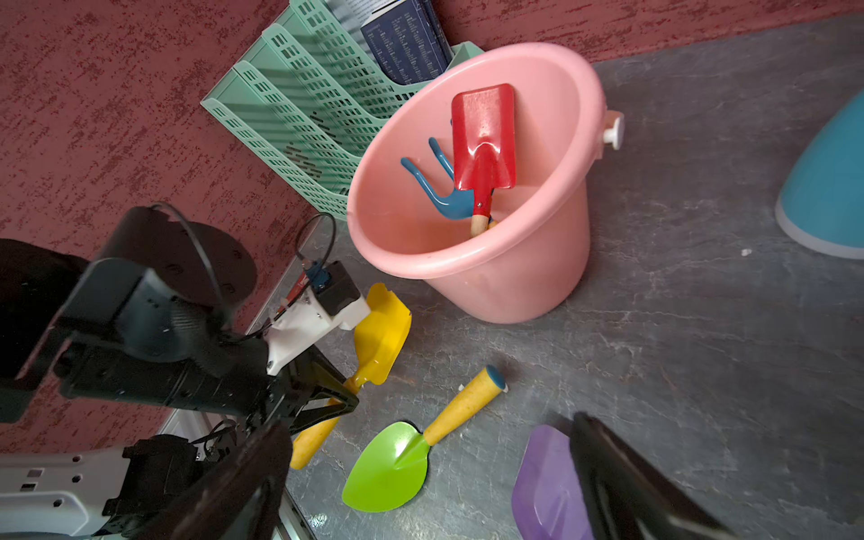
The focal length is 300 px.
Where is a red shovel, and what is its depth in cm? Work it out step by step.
Pixel: (484, 115)
Endpoints: (454, 160), (515, 160)
Size in pixels = 515 - 454 = 61 px
Physical size ≈ 6.3 cm
Depth = focal length · physical size / size in pixels = 300 · 6.3 / 61 = 31.0 cm
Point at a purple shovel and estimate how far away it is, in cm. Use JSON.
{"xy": [550, 514], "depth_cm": 24.7}
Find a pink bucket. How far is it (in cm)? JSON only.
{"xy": [511, 272], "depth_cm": 22.7}
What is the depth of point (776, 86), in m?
0.314
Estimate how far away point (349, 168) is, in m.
0.594
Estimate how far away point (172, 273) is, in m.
0.158
